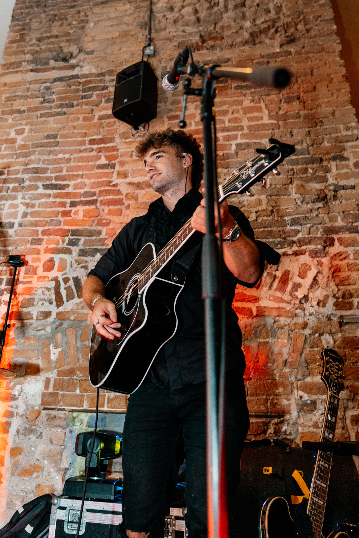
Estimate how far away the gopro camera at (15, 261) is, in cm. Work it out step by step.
Opposite edges: (6, 261), (27, 262)
True span across the view ~ 15.0 cm
Span in the image = sqrt((27 - 6)**2 + (262 - 261)**2) = 21 px
Focal length ~ 370 px
Depth = focal length * true span / span in the image = 370 * 15.0 / 21 = 264.3 cm
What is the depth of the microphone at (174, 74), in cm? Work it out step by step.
Opposite edges: (187, 46), (170, 91)
True span across the view ~ 19.0 cm
Span in the image = sqrt((187 - 170)**2 + (91 - 46)**2) = 48 px
Depth = focal length * true span / span in the image = 370 * 19.0 / 48 = 146.5 cm
